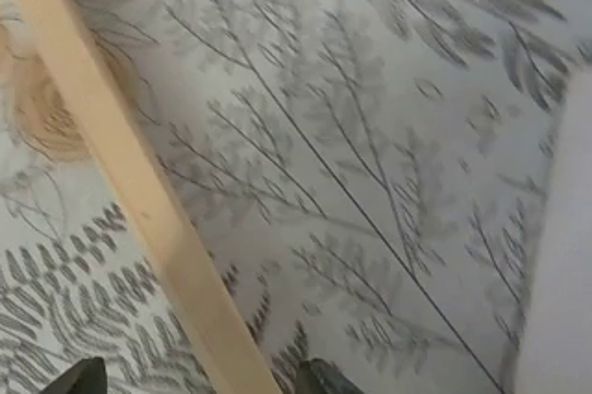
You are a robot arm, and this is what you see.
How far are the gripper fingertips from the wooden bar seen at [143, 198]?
5 cm
